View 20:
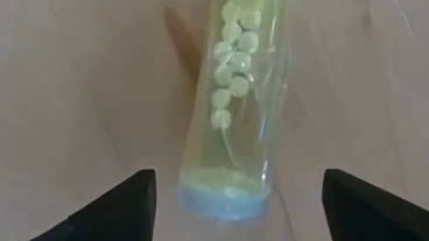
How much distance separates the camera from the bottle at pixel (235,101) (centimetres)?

Roughly 11.2 cm from the viewpoint.

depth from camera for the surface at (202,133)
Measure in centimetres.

Around 11.5 cm.

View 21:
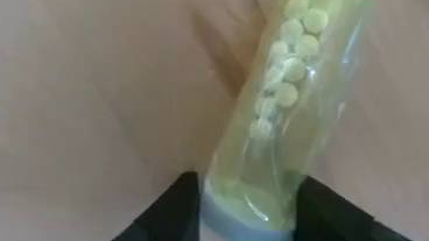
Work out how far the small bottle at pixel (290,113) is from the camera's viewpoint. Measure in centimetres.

Maybe 9.7 cm.

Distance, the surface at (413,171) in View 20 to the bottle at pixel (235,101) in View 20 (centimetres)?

About 8.0 cm, straight-line.

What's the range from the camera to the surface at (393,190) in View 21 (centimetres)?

Estimated at 11.9 cm.

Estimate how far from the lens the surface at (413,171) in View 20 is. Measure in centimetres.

14.4 cm from the camera.

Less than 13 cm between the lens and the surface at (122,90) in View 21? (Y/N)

Y.

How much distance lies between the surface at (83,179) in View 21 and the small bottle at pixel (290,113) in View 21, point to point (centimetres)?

About 5.8 cm, straight-line.

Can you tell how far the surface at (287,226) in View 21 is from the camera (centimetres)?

About 9.5 cm from the camera.

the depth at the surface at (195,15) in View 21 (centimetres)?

It's about 9.6 cm away.

